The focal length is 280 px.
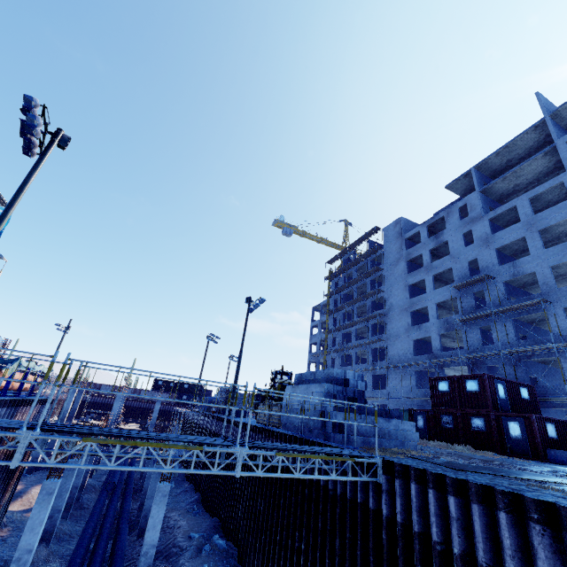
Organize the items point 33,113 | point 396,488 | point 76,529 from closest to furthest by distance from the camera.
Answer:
point 396,488, point 33,113, point 76,529

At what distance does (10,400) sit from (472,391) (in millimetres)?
28128

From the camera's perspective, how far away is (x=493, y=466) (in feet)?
33.0

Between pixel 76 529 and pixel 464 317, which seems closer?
pixel 76 529

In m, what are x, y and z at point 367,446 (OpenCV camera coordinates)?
(3.12, 6.09, 10.56)

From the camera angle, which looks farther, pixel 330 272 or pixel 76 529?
pixel 330 272

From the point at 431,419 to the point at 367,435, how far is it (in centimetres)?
1672

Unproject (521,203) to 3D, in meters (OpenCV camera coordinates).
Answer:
(24.92, -8.40, 29.70)

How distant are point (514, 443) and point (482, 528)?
17.9 meters

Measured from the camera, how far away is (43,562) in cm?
1479

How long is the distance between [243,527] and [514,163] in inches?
1817

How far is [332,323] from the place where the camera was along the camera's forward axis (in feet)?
186

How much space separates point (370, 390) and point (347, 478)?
38.4 metres

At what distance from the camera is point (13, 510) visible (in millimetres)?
21078

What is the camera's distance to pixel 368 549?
7.57 metres

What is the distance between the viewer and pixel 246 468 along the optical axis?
16.1 meters

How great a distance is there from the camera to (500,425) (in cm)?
1917

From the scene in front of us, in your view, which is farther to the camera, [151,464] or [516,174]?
[516,174]

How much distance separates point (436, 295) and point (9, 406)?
3980 centimetres

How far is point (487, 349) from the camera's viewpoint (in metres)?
28.8

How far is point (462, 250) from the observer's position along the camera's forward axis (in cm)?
3450

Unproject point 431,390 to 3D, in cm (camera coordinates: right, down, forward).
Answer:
(1279, 920, 2444)

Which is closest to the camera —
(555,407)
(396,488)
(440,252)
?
(396,488)
